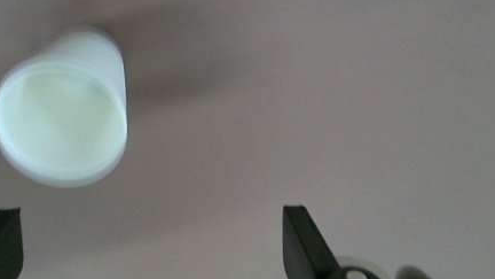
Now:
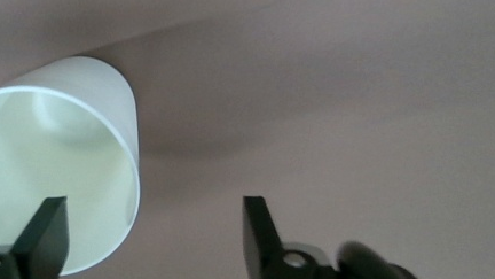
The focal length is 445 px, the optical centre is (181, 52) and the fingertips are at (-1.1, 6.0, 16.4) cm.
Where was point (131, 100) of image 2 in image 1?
[120, 62]
